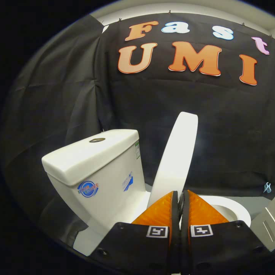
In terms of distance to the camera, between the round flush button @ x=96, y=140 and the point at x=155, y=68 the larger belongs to the point at x=155, y=68.
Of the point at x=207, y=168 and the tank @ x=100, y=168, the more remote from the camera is the point at x=207, y=168.
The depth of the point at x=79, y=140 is 1053 millimeters.
